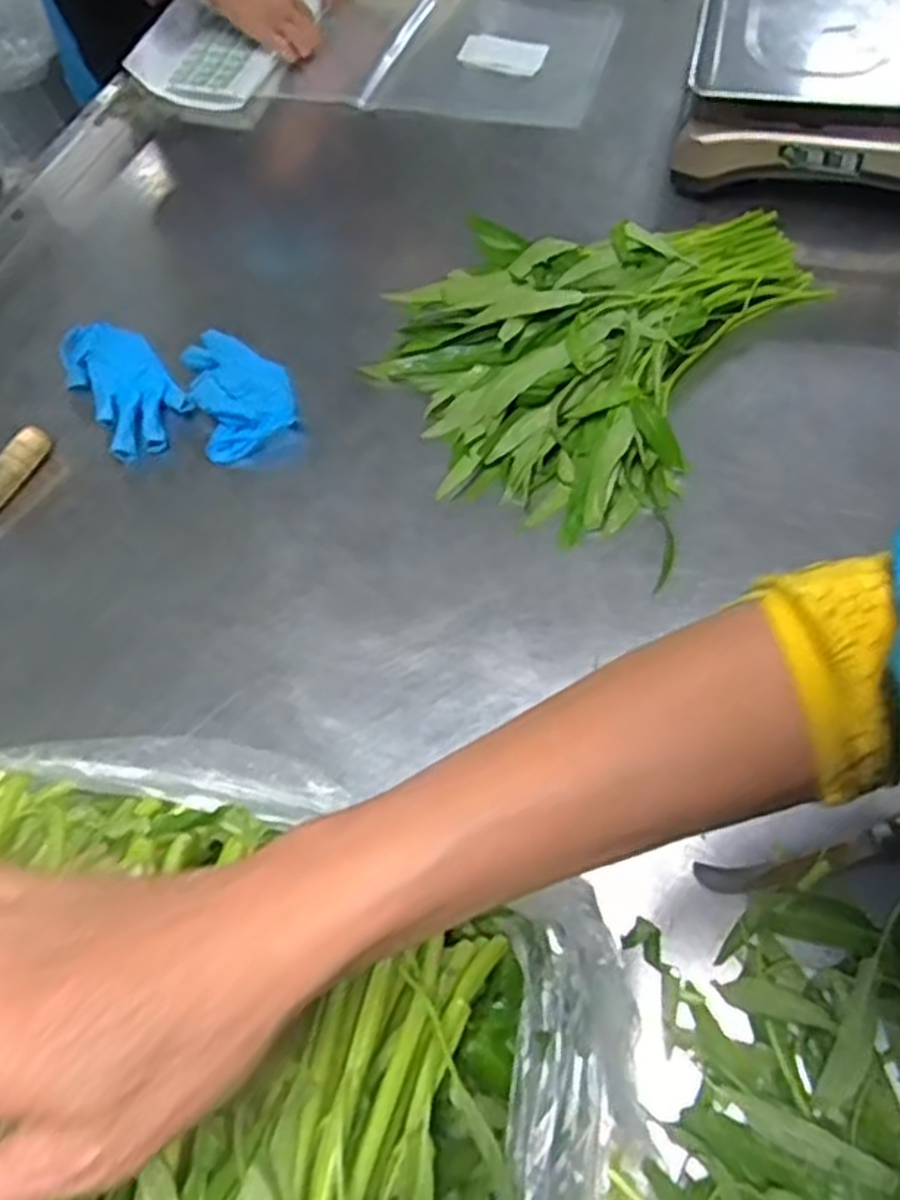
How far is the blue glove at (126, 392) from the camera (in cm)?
82.3
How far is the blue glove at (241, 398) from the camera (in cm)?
81.3
